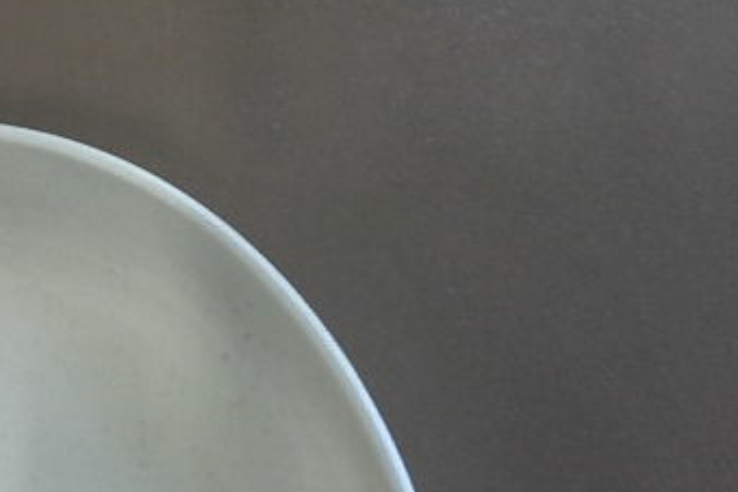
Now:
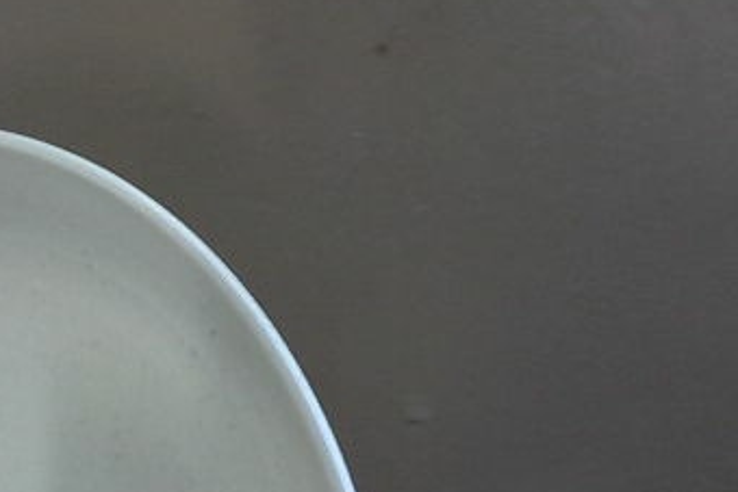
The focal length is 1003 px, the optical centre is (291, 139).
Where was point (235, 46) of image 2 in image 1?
out of view
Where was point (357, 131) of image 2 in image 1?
out of view
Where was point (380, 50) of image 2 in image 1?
out of view
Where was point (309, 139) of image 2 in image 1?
out of view
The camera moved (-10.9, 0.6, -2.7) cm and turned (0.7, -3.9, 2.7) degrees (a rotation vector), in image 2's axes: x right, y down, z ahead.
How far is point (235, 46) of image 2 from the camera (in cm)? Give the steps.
Same point in image 1: out of view, so can't triangulate
Estimated depth: about 28.2 cm
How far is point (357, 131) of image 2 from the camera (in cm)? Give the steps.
Same point in image 1: out of view, so can't triangulate
Estimated depth: about 26.4 cm
